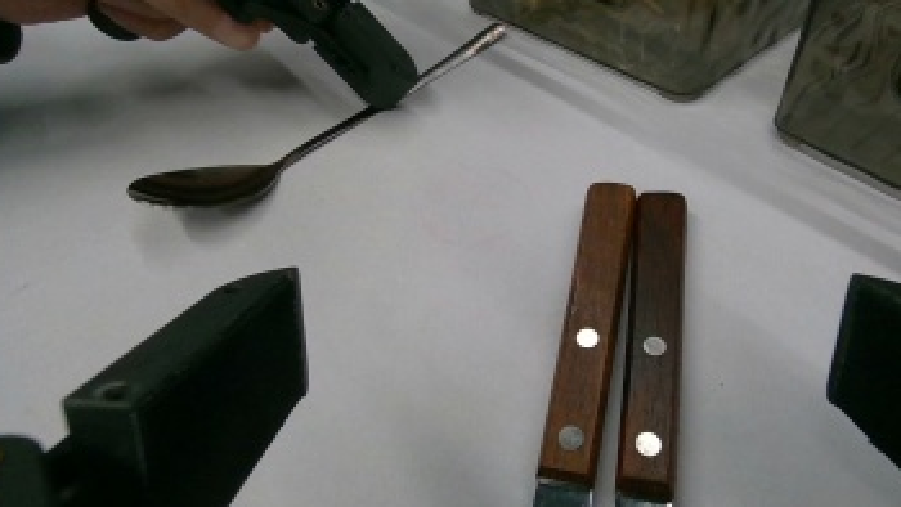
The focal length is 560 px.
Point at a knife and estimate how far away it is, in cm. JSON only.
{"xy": [559, 500], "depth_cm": 12.3}
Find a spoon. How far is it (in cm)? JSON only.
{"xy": [214, 186], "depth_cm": 20.6}
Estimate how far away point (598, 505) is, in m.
0.13
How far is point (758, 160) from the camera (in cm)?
20.0
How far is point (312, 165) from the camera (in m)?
0.23
